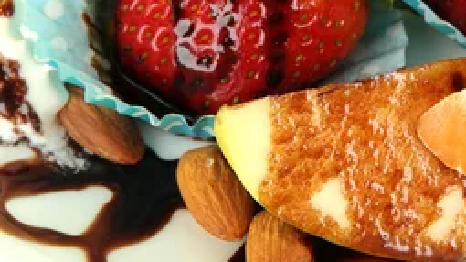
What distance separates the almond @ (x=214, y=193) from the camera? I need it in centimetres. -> about 29.3 centimetres
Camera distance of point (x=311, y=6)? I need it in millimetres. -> about 299 millimetres
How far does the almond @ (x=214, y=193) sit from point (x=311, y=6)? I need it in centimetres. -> about 3.6 centimetres
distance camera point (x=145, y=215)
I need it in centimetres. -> about 29.6 centimetres
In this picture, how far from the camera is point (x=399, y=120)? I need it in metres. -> about 0.295 metres
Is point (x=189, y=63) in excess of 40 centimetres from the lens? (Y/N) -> N
